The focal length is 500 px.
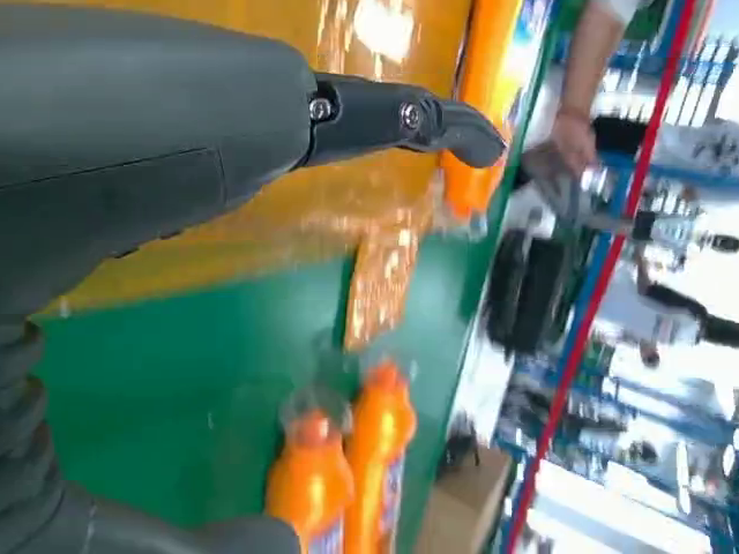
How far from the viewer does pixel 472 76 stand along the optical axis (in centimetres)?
48.7

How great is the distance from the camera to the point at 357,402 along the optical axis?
54.8 centimetres

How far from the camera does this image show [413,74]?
0.423m

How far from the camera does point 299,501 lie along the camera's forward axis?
1.352 ft

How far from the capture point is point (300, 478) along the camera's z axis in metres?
0.417

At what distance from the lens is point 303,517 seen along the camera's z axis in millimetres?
408

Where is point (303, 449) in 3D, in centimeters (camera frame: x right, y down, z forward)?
(-5.7, 14.8, 42.5)

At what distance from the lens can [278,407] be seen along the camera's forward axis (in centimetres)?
43.2

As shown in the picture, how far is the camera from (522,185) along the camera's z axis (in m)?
0.841

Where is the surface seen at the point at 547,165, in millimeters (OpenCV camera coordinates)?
(307, -192, 844)

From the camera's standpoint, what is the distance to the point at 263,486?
0.459m
